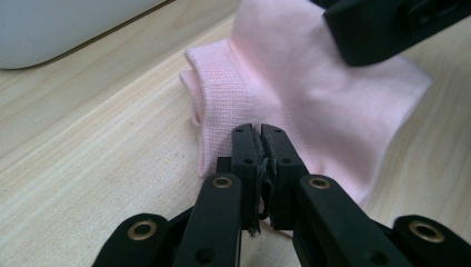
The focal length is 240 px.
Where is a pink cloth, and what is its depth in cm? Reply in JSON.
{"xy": [270, 76], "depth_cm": 10.1}
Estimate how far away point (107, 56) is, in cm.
14.7
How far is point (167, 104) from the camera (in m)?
0.132
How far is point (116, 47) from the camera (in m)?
0.151
